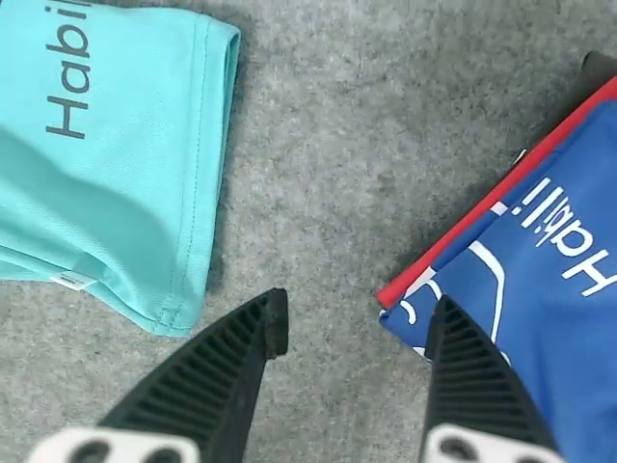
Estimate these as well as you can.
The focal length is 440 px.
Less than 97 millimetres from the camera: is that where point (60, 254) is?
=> No.
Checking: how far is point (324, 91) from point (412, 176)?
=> That's roughly 59 millimetres.
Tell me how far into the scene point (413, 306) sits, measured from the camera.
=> The depth is 183 millimetres.
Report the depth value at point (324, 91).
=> About 205 millimetres from the camera.
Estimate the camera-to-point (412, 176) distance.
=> The depth is 216 millimetres.
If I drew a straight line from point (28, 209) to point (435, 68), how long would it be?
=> It's about 210 millimetres.
